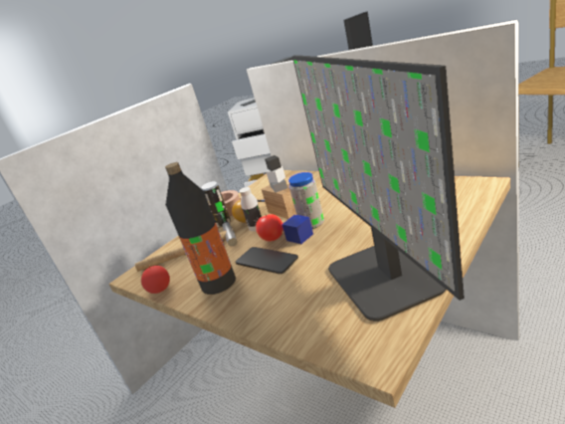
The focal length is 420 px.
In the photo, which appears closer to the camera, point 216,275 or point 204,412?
point 216,275

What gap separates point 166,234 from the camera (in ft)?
5.394

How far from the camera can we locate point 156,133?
61.80 inches

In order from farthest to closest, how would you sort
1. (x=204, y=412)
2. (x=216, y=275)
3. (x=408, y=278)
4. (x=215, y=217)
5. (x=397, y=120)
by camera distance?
(x=204, y=412), (x=215, y=217), (x=216, y=275), (x=408, y=278), (x=397, y=120)

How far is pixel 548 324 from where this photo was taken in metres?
1.391

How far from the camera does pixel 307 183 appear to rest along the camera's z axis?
1065 millimetres

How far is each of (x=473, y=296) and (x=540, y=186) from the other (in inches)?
44.43

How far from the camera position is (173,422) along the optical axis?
56.23 inches

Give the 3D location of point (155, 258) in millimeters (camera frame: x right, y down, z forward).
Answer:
(-352, 128, 1154)

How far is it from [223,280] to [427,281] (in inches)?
17.51

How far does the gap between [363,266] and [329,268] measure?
0.246ft

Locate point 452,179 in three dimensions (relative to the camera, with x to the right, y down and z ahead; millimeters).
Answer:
(204, -39, 500)

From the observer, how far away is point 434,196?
544 millimetres

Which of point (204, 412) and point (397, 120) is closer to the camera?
point (397, 120)

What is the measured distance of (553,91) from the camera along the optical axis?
80.81 inches

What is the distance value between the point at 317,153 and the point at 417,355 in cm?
49.3

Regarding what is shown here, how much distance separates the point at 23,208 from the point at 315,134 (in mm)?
919

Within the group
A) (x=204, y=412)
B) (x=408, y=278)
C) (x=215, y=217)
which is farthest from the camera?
(x=204, y=412)

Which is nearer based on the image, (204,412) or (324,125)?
(324,125)

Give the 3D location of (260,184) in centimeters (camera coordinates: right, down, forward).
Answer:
(-8.1, -10.0, 151.3)

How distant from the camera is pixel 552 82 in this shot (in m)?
2.149

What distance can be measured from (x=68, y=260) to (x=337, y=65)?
1112 millimetres

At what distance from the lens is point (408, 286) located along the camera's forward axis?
80.6 cm
